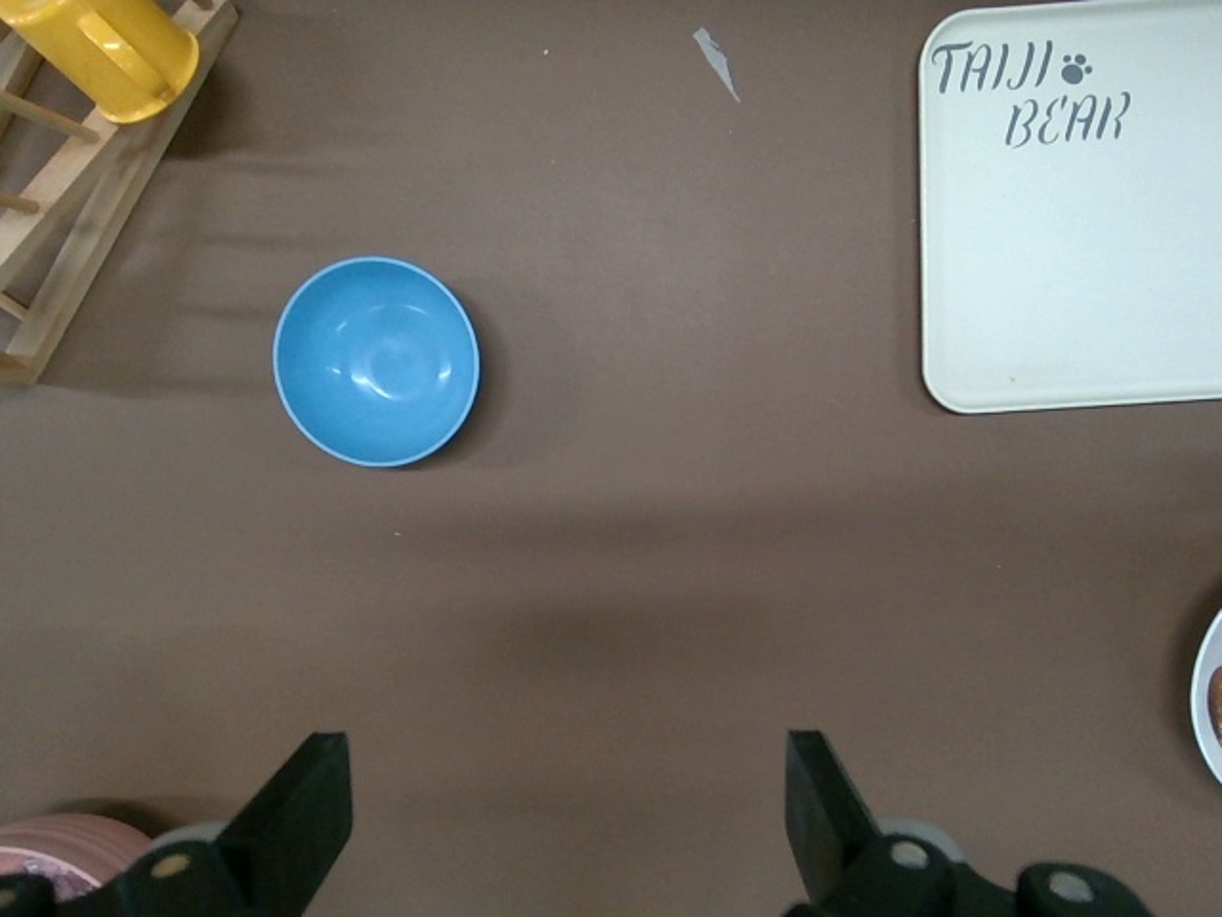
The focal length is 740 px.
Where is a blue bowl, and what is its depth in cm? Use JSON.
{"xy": [375, 352], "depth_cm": 51.2}
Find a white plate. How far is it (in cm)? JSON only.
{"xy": [1072, 115], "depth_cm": 49.4}
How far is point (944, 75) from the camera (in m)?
0.493
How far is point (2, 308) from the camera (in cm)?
52.4
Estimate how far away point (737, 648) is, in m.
0.547
